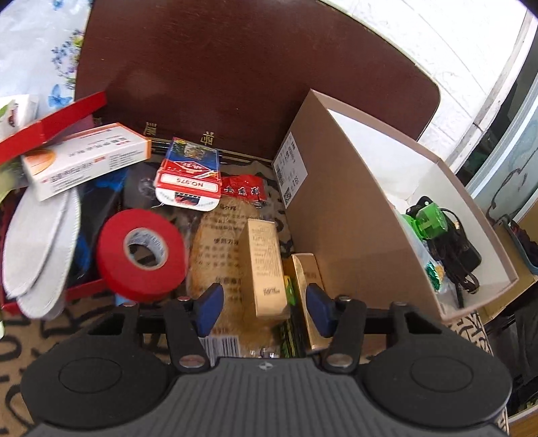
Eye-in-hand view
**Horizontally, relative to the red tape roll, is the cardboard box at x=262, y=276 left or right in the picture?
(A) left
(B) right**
(B) right

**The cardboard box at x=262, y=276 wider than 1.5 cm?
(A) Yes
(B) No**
(A) Yes

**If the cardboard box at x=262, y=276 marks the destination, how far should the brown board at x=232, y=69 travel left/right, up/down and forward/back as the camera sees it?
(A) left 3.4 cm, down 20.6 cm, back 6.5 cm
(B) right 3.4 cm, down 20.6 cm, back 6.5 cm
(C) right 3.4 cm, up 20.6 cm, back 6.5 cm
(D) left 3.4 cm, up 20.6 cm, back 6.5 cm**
(B) right 3.4 cm, down 20.6 cm, back 6.5 cm

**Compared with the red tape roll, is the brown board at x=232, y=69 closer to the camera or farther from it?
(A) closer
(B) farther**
(B) farther

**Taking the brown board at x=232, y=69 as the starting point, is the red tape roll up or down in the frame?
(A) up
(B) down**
(B) down

